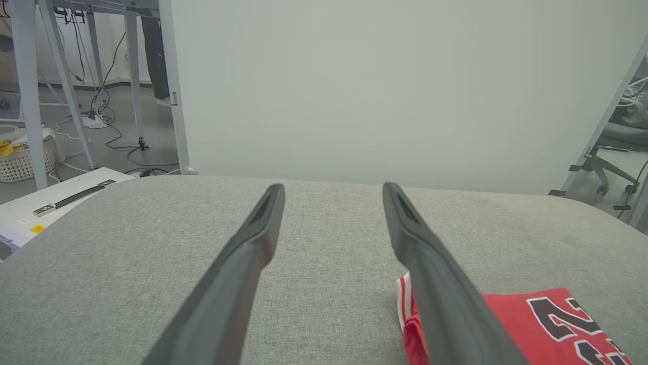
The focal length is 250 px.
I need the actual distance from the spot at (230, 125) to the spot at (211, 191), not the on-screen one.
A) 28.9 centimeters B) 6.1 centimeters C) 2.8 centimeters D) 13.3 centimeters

A) 28.9 centimeters

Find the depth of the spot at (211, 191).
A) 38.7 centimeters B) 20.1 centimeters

A) 38.7 centimeters

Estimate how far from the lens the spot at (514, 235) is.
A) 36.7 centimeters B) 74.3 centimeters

A) 36.7 centimeters

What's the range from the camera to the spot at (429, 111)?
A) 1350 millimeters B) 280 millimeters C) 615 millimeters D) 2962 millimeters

C) 615 millimeters

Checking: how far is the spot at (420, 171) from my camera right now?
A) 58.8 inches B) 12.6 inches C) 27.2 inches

C) 27.2 inches

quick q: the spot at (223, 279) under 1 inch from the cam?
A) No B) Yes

A) No

